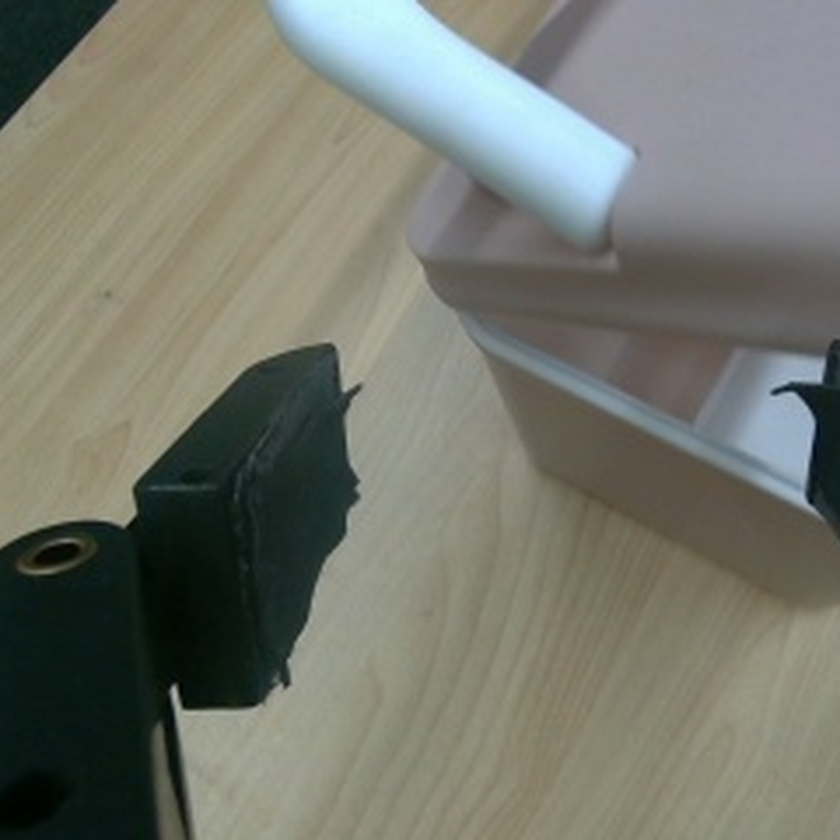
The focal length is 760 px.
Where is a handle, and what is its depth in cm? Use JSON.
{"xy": [551, 162], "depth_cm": 12.4}
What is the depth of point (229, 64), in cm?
41.8
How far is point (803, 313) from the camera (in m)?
0.11
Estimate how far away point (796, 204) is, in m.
0.11
